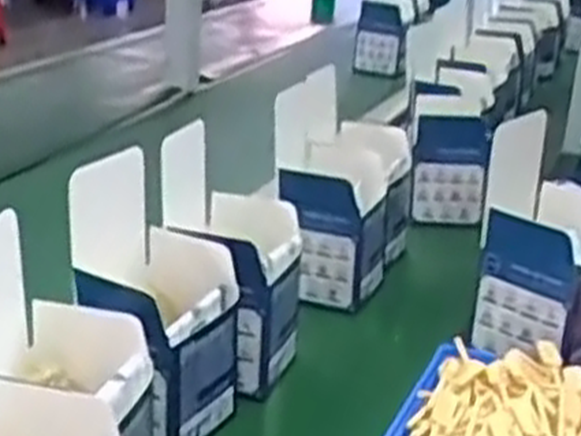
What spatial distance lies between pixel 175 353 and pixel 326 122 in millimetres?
378

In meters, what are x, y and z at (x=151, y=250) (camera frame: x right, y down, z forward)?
(-0.098, 0.023, 0.696)

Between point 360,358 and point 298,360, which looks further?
point 360,358

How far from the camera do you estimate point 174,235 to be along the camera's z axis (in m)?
0.689

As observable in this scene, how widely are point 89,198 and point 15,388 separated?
0.162 m

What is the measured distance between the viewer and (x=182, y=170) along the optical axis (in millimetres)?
758

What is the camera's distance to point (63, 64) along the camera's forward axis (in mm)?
1628

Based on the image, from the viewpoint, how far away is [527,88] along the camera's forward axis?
1468mm

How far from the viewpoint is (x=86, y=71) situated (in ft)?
5.454

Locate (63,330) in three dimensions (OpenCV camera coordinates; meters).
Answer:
(-0.133, 0.066, 0.580)

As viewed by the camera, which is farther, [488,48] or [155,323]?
[488,48]

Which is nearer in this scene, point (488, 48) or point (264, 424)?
point (264, 424)

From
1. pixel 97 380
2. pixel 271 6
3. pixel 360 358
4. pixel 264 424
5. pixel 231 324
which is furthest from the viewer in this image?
pixel 271 6

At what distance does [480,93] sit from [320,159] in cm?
38.9

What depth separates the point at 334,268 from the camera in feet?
2.827

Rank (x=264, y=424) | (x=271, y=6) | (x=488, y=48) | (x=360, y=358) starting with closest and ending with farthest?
(x=264, y=424) → (x=360, y=358) → (x=488, y=48) → (x=271, y=6)

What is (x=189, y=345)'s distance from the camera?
0.620 meters

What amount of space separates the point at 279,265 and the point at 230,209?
0.083m

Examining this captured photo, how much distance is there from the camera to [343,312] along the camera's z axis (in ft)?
2.873

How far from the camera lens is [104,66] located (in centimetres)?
165.7

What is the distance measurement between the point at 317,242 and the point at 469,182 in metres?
0.266

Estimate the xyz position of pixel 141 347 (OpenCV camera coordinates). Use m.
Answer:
(-0.086, 0.075, 0.571)

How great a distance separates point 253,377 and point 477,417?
170mm
